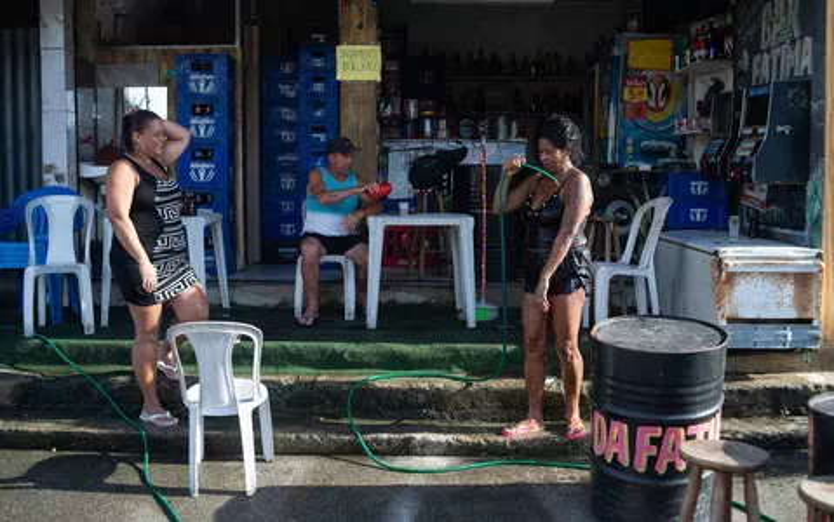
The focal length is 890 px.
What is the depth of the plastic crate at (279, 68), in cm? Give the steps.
Opposite edges: (261, 68), (298, 68)
True span ~ 37.3 cm
Span in pixels = 298 - 261 = 37 px
Depth = focal length * true span / span in pixels = 890 * 37.3 / 37 = 897.2 cm
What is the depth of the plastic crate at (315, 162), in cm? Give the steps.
Opposite edges: (300, 161), (327, 161)
True span ~ 24.8 cm
Span in pixels = 327 - 300 = 27 px
Depth = focal length * true span / span in pixels = 890 * 24.8 / 27 = 817.5 cm
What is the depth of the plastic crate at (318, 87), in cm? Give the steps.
Opposite edges: (299, 86), (338, 86)
True span ~ 35.3 cm
Span in pixels = 338 - 299 = 39 px
Depth = focal length * true span / span in pixels = 890 * 35.3 / 39 = 805.6 cm
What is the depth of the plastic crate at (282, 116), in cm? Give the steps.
Opposite edges: (262, 115), (298, 115)
True span ~ 36.5 cm
Span in pixels = 298 - 262 = 36 px
Depth = focal length * true span / span in pixels = 890 * 36.5 / 36 = 902.4 cm
